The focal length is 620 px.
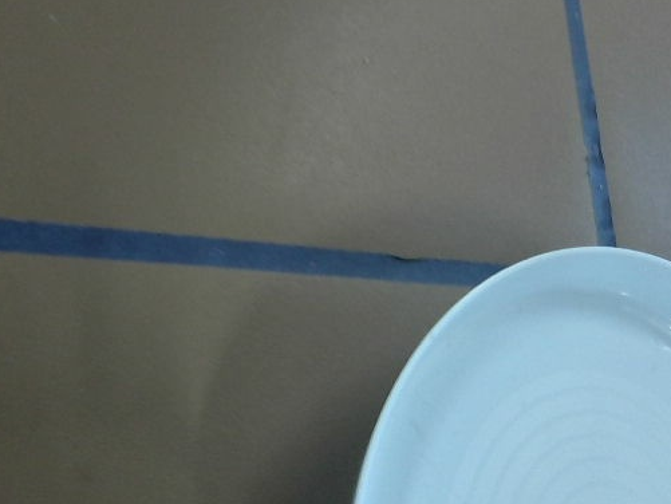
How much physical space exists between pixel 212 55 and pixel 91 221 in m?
0.073

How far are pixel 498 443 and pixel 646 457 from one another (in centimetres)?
6.0

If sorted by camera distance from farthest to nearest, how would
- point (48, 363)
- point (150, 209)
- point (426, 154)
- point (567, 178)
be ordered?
point (567, 178), point (426, 154), point (150, 209), point (48, 363)

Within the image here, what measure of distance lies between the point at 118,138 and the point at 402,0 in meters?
0.132

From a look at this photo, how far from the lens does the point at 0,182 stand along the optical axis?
0.178 metres

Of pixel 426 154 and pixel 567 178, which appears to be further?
pixel 567 178

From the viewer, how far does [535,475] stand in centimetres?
19.9

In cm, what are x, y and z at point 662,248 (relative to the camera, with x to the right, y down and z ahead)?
(14.4, -0.1, 28.1)

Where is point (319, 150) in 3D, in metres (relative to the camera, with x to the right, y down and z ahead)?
(-0.006, -0.036, 0.223)

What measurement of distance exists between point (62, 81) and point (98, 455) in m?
0.114

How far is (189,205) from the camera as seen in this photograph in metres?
0.198

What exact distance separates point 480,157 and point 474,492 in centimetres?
12.8

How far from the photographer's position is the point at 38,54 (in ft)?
0.629

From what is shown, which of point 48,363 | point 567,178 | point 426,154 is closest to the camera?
point 48,363

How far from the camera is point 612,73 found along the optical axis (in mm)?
297

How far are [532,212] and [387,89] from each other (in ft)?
0.252

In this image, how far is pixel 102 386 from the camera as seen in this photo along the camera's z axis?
0.174 metres

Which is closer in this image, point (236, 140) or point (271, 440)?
point (271, 440)

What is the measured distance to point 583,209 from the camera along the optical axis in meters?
0.268

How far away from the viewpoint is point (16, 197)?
179mm

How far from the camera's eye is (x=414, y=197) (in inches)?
9.23

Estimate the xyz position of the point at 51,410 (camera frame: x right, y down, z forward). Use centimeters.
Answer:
(-7.8, 4.4, 16.8)

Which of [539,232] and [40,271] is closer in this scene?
[40,271]
